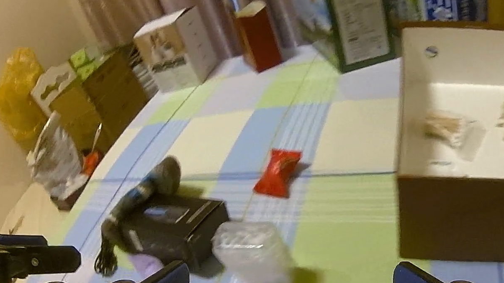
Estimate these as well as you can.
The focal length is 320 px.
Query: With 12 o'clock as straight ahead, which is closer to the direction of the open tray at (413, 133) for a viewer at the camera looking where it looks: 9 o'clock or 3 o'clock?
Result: 3 o'clock
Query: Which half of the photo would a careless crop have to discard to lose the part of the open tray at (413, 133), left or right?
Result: right
